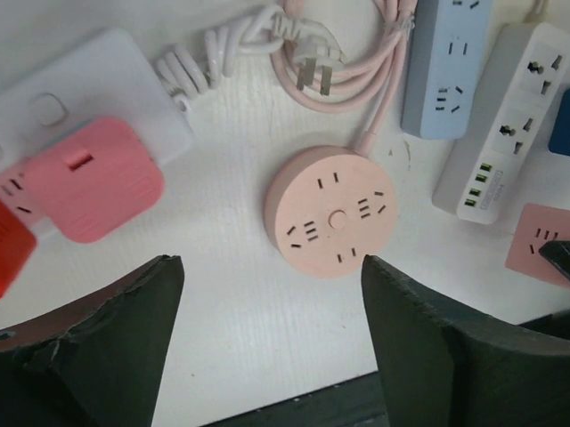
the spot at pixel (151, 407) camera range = 5 inches
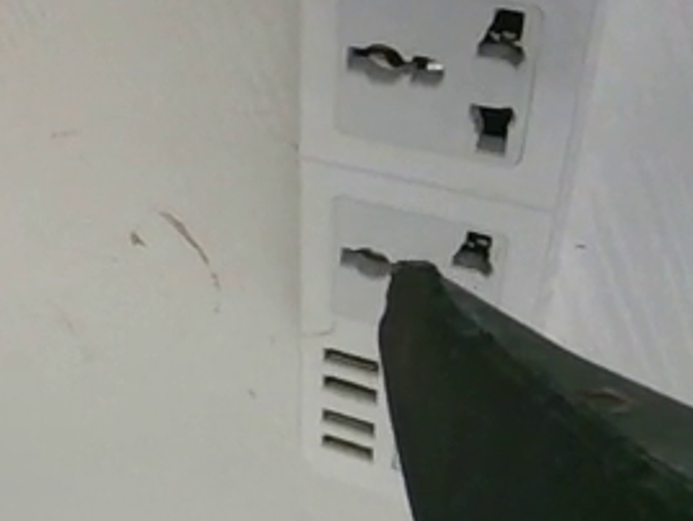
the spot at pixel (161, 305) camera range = 12 inches
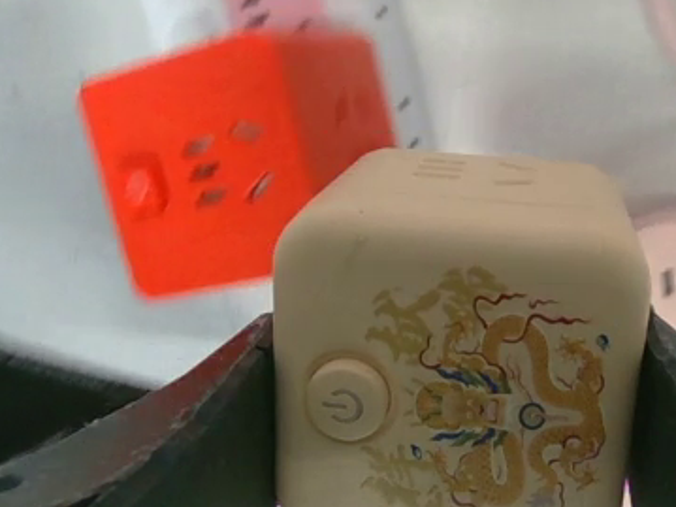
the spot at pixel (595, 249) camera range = 4 inches
